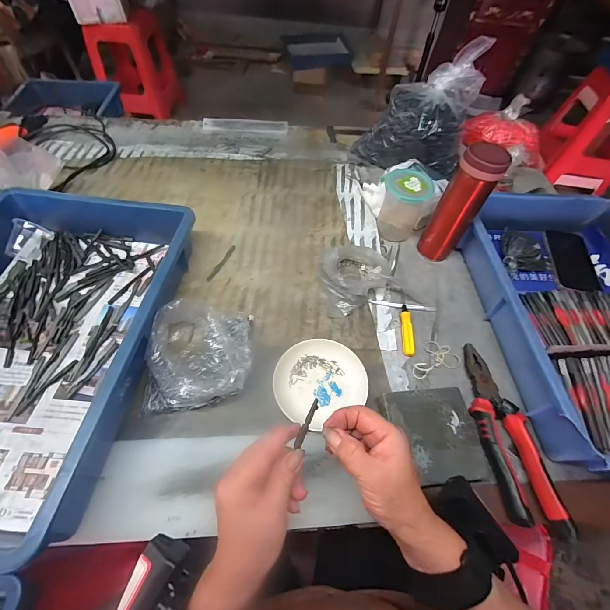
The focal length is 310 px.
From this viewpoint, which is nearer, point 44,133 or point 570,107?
point 44,133

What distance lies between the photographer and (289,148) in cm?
71.4

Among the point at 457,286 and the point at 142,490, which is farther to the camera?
the point at 457,286

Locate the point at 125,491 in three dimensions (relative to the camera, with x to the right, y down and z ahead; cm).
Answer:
(-18.8, 19.5, 32.7)

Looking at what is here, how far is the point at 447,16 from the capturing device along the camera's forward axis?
6.622 ft

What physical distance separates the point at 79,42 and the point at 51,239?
6.180 feet

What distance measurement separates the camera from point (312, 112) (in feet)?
7.388

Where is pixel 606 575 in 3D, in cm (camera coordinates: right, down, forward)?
(88.3, 79.2, 91.5)

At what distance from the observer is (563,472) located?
0.382 metres

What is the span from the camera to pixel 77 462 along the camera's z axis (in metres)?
0.275

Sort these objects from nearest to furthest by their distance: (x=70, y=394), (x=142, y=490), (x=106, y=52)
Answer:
(x=142, y=490) → (x=70, y=394) → (x=106, y=52)

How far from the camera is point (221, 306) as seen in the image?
0.470 m

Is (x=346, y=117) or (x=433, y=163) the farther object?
(x=346, y=117)

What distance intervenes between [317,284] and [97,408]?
1.077 feet

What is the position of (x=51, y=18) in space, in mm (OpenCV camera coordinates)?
(-1242, -1405, 1534)

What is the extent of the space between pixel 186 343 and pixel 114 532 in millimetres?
215

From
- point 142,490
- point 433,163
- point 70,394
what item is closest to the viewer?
point 142,490

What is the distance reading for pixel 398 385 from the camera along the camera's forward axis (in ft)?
1.399

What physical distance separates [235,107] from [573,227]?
2.068 meters

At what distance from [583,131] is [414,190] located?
1.860 m

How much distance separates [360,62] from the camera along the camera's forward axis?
2.147 metres

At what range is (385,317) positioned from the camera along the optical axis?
485 mm

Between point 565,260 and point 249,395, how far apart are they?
25.92 inches
